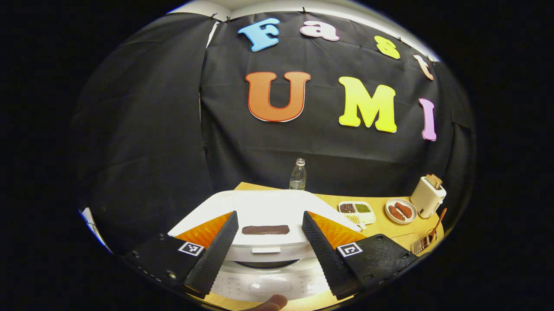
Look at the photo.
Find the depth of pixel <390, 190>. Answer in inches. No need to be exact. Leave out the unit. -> 23
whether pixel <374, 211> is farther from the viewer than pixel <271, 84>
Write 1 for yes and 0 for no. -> 0
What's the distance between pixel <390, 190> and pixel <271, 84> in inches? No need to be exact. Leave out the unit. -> 37
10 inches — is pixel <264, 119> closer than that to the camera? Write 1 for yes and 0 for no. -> 0
